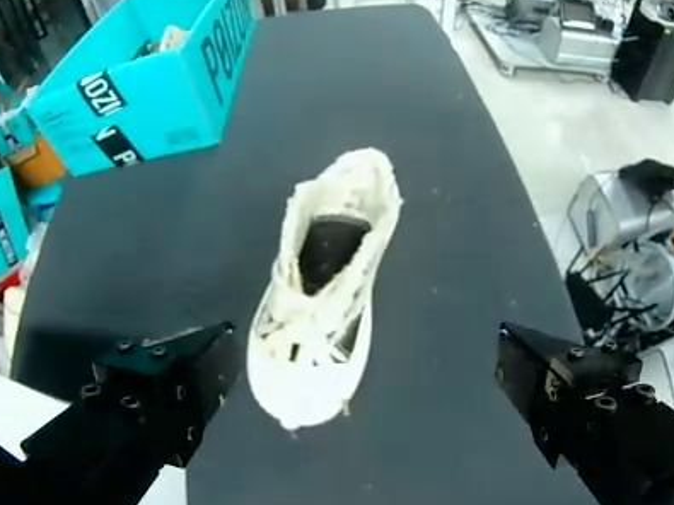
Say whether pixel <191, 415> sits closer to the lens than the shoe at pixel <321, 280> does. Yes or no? Yes
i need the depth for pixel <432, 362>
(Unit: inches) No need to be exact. The depth is 12 inches.
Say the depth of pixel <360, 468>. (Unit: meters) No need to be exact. 0.26 meters, roughly.
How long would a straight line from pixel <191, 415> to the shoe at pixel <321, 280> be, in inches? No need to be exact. Straight line: 8 inches.
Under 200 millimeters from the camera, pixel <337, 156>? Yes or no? No
